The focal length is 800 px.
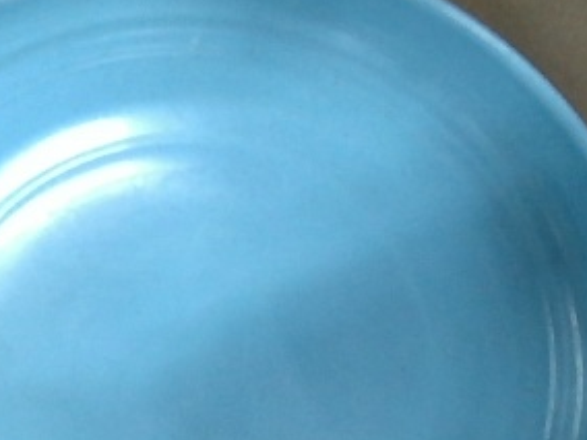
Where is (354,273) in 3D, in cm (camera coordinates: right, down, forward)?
(1.3, 1.2, 17.9)

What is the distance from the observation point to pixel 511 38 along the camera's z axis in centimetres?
17.5

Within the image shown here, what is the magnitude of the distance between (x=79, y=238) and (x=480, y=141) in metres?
0.087

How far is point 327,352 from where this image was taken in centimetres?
18.3

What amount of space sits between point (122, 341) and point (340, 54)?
0.078 meters

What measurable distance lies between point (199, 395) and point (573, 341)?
0.083m

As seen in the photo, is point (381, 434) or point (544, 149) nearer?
point (544, 149)

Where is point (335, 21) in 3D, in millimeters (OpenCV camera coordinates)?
(7, -37, 156)

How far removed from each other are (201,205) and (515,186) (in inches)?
2.56

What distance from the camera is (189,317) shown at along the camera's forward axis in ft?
0.588

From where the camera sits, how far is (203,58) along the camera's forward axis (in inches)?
6.49

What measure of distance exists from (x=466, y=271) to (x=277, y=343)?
4.4 cm

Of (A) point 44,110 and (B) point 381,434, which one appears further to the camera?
(B) point 381,434

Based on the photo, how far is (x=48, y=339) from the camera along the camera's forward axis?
0.178 m

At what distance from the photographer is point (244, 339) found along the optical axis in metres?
0.181

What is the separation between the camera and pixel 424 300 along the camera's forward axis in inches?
7.14

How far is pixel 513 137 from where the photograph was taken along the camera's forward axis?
0.527 feet

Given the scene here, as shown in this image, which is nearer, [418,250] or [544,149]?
[544,149]

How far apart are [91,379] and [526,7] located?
124 mm

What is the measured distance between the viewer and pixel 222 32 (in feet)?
0.528

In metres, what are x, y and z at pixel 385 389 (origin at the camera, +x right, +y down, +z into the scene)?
(0.021, 0.039, 0.185)
